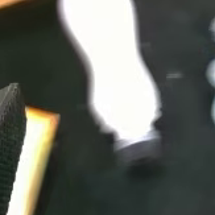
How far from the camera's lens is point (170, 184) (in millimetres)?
309

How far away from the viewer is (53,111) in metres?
0.32

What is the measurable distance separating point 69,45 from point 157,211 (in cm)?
14.4

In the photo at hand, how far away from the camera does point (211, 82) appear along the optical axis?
13.78 inches

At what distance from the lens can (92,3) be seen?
31.6cm

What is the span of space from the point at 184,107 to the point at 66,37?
108 millimetres

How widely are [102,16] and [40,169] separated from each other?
11.8 cm

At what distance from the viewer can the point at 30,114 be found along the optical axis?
29.2 centimetres

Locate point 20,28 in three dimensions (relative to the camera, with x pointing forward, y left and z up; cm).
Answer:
(33.8, 6.6, 6.1)

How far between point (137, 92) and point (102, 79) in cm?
2.7

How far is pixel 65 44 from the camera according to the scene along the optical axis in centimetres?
34.0

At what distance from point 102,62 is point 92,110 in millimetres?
39

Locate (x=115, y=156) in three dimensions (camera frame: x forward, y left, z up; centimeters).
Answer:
(31.0, -0.7, -3.5)

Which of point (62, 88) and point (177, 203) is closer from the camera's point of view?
point (177, 203)

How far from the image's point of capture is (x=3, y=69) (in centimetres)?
32.3

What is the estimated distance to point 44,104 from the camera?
0.32 meters

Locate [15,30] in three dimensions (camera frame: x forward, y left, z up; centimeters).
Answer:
(33.6, 7.0, 5.9)

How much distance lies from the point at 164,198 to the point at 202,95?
0.09 m

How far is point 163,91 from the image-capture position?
1.109ft
